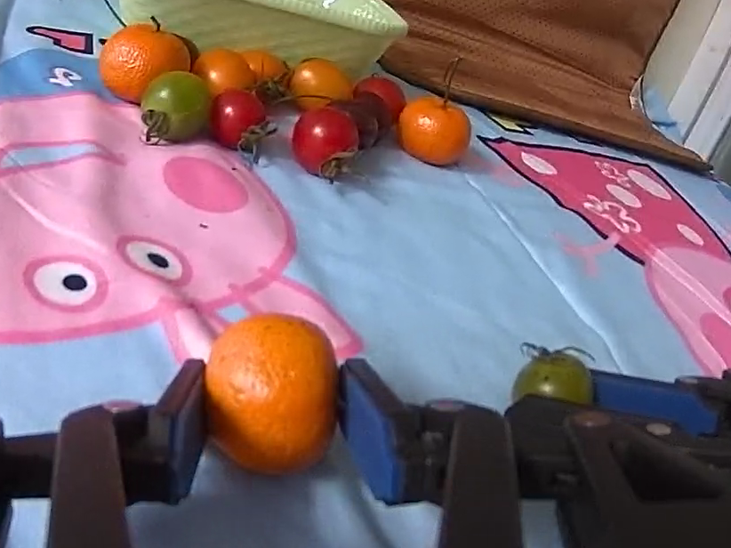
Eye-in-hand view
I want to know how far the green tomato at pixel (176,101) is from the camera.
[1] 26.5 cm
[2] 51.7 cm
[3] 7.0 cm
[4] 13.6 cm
[1]
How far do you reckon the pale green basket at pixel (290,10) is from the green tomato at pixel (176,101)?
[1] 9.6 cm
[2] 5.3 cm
[1]
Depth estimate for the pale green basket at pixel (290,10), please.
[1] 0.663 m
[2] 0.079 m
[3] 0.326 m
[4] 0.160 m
[3]
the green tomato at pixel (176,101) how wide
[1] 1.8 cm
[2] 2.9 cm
[2]
